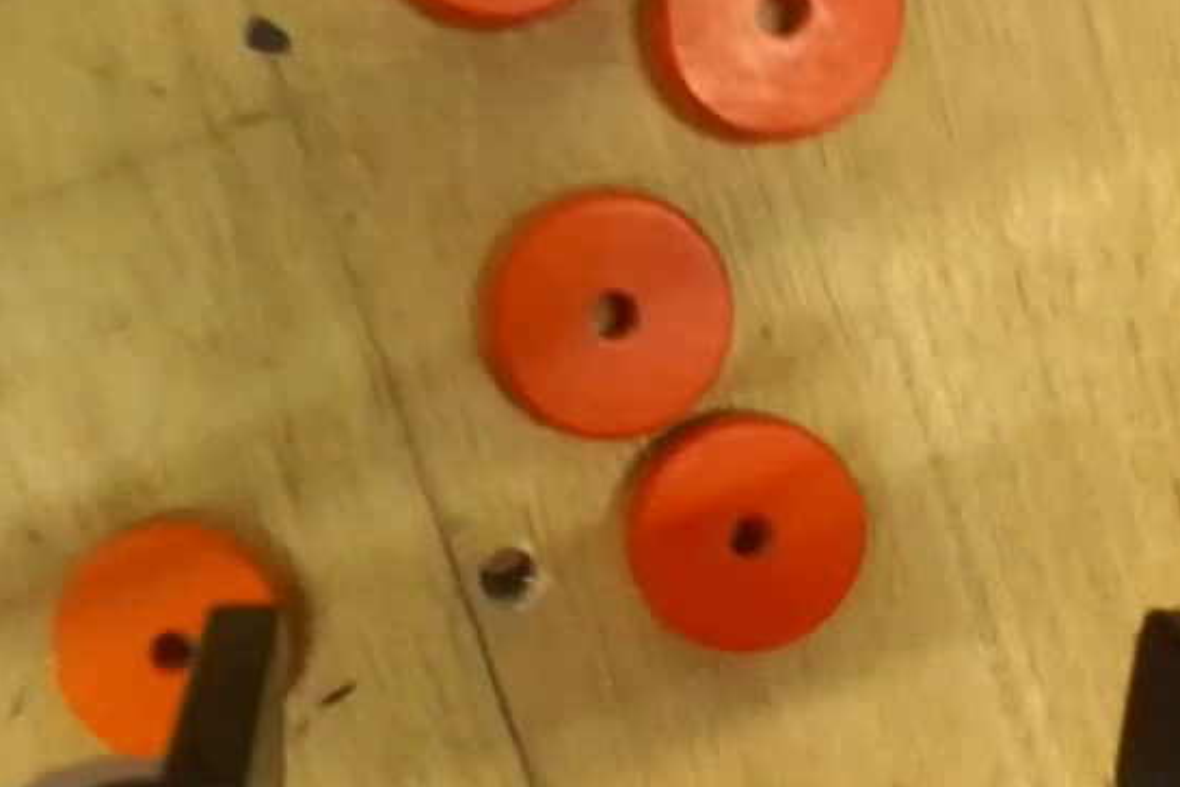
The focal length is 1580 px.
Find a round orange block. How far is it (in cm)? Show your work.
Position in the image: (748, 515)
Edges: (627, 534), (867, 534)
Size in pixels = 867 - 627 = 240 px
Actual size ≈ 3.7 cm
Distance from the camera = focal length · actual size / size in pixels = 1580 · 3.7 / 240 = 24.4 cm
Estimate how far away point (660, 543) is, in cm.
23.8
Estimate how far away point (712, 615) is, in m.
0.24
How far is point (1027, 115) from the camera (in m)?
0.24
